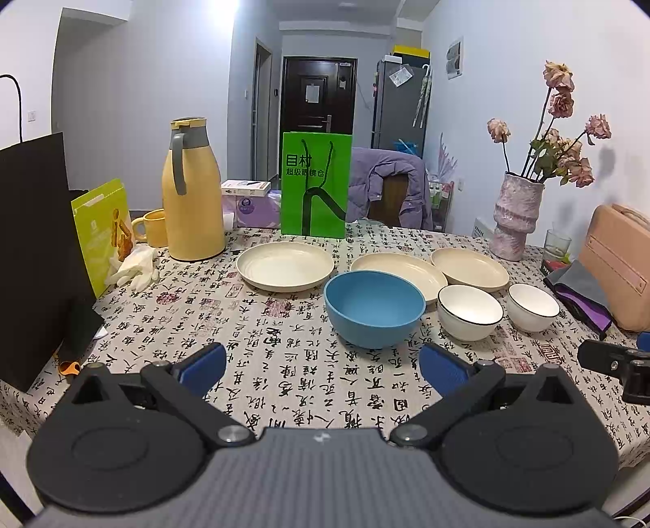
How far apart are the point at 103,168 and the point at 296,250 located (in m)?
3.63

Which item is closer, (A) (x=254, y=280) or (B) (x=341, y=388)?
(B) (x=341, y=388)

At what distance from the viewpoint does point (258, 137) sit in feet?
12.99

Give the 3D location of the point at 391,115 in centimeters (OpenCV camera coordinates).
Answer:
(74.9, -169.6, 297.3)

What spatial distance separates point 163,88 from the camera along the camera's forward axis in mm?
2464

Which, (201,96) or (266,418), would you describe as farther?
(201,96)

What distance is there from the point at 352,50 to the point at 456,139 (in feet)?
10.70

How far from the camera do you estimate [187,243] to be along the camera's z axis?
2.098ft

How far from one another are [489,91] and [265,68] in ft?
11.25

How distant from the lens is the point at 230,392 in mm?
356

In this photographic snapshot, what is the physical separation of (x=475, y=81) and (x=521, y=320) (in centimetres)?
198.5

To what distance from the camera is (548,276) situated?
2.101ft

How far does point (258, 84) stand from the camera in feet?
11.93

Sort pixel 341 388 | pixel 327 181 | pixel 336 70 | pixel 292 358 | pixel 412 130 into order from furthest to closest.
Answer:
pixel 336 70
pixel 412 130
pixel 327 181
pixel 292 358
pixel 341 388

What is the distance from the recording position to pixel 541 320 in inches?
17.21

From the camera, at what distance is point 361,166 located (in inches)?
56.03

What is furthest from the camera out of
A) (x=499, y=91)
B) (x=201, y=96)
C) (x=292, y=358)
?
(x=201, y=96)

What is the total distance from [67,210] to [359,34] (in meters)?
5.25

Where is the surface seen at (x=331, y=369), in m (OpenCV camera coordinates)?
(0.011, 0.138, 0.406)

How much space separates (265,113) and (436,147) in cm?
269.5

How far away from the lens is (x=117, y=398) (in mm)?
65

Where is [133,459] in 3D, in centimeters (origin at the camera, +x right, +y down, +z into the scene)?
(-3.8, 3.8, 4.2)

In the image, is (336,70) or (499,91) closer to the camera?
(499,91)
